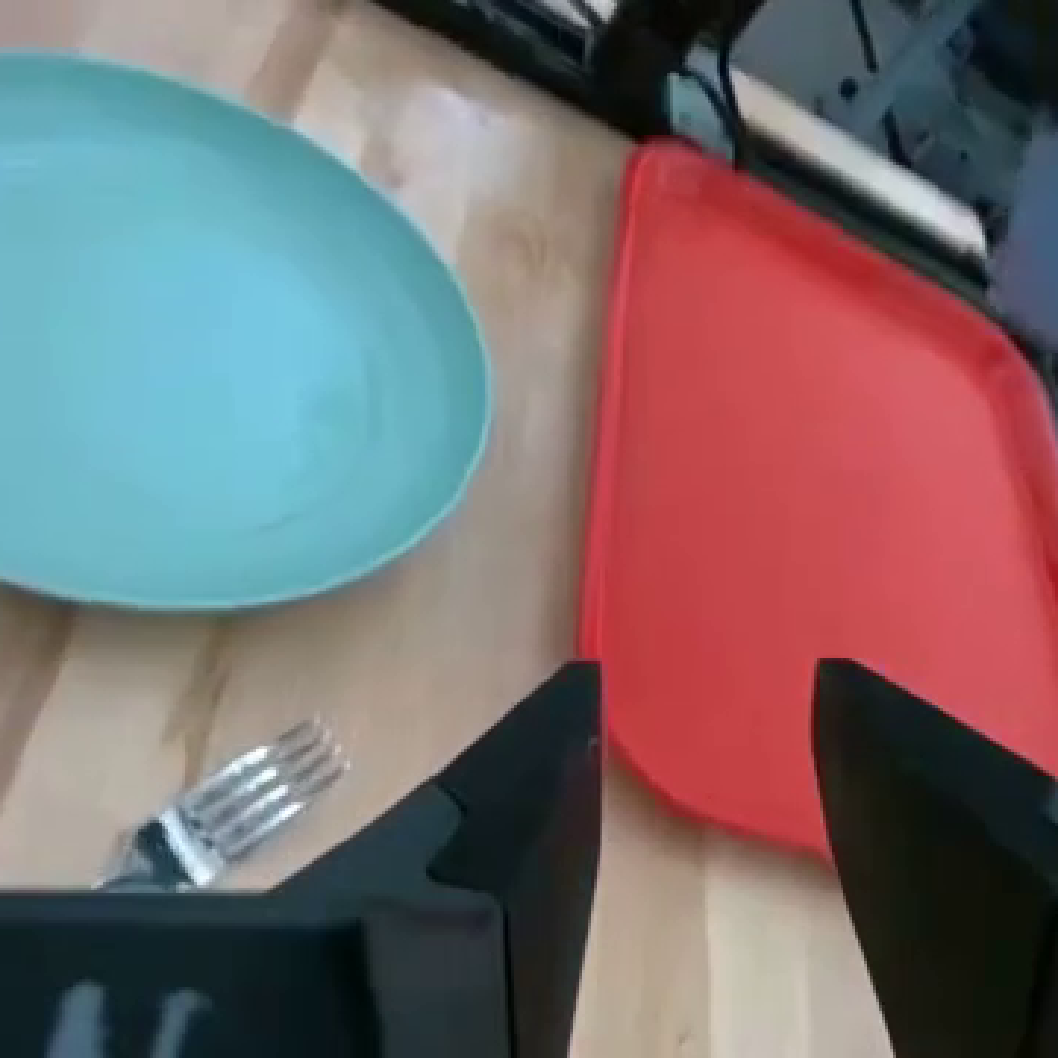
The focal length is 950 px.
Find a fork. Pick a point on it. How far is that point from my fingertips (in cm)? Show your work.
Where the fingertips would meet: pixel (704, 697), depth: about 10.9 cm
Fork: pixel (251, 794), depth: about 28.8 cm
Ahead = object depth - fingertip depth = 28.8 - 10.9 = 17.9 cm
Right of the fingertips: about -12.0 cm
Down from the fingertips: about 6.0 cm
Straight-line distance = sqrt(ahead^2 + right^2 + down^2) = sqrt(17.9^2 + (-12.0)^2 + 6.0^2) = 22.4 cm
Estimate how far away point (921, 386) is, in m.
0.637
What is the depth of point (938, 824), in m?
0.073
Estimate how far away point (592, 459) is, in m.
0.441
